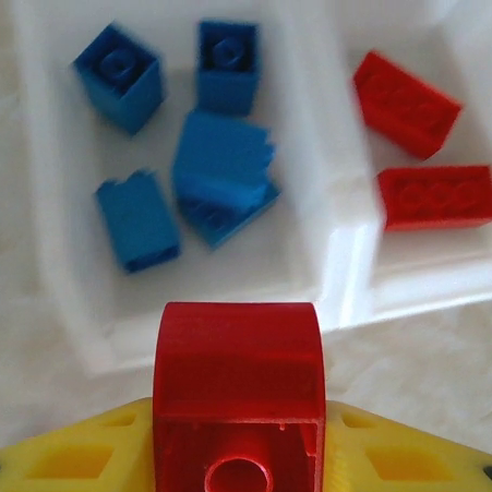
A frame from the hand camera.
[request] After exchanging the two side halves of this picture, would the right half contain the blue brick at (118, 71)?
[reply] Yes.
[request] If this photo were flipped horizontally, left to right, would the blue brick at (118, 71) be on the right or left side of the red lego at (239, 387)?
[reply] Right.
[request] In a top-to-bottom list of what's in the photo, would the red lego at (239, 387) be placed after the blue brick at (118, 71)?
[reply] Yes.
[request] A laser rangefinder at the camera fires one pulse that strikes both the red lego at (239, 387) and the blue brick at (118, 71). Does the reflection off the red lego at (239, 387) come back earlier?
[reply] Yes.
